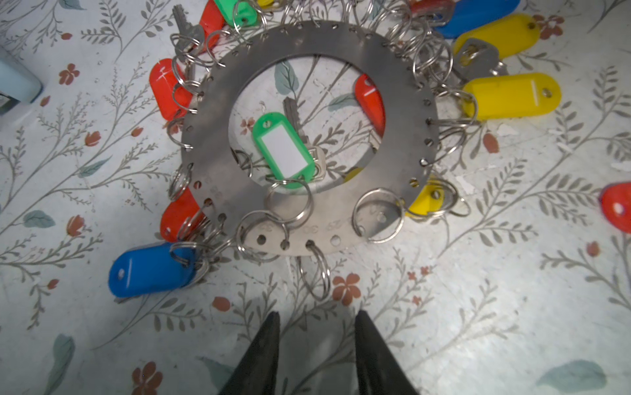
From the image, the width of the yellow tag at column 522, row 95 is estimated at 2.1cm.
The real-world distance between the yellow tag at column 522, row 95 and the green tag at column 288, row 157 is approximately 12.6cm.
